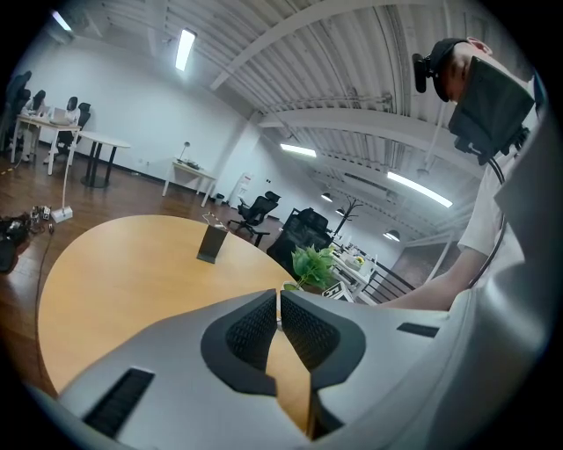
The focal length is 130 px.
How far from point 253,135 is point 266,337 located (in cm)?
436.5

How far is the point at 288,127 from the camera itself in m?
2.879

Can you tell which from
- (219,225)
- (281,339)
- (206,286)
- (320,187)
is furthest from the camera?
(320,187)

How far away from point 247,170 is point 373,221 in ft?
16.097

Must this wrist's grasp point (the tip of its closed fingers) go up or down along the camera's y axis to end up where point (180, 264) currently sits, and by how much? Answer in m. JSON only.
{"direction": "down", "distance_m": 0.111}

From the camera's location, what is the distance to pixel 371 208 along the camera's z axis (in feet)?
14.495

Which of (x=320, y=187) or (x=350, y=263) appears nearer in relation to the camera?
(x=350, y=263)

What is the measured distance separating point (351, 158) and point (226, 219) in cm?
373.6

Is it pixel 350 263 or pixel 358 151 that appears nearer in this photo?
pixel 350 263

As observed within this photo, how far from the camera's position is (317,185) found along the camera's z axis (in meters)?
5.729

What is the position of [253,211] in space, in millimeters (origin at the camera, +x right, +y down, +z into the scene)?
(-476, -188, 2630)

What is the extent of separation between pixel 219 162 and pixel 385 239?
6.109 meters

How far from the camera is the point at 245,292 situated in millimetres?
485

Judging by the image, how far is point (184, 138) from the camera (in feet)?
8.432

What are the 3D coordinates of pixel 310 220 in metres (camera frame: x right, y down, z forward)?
(0.344, -0.006, 1.379)

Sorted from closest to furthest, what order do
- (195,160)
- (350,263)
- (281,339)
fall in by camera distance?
(281,339) < (350,263) < (195,160)

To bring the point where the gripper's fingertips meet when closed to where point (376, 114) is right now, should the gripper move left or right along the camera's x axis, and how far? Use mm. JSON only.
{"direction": "right", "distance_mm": 1479}

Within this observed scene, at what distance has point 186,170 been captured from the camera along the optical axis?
2292 mm

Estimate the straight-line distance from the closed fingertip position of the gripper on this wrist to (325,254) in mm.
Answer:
395

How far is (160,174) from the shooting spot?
2607 millimetres

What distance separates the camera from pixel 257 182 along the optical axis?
472.3 cm

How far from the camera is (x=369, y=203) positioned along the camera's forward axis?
4.304 m

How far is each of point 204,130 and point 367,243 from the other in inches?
247.41

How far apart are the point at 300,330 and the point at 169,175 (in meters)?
3.275

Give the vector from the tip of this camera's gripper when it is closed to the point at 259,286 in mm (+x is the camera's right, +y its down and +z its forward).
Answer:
(-90, 243, 444)

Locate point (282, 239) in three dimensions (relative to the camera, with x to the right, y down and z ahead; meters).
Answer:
(0.058, 0.206, 1.439)

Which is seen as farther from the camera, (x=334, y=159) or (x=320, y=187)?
(x=320, y=187)
